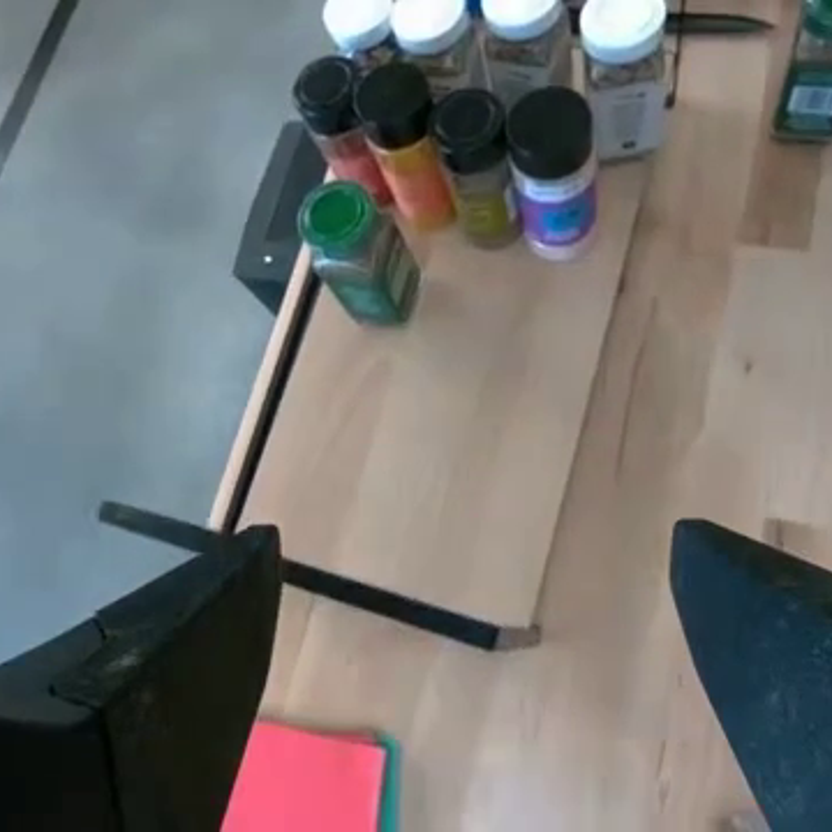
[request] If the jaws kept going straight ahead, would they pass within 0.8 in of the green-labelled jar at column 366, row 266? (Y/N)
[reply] N
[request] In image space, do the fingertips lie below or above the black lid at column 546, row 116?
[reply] below
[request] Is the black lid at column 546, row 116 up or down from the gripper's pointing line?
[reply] up
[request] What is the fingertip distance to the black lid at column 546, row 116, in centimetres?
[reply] ~34.2 cm
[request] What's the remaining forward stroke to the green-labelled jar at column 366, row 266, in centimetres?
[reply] ~33.4 cm
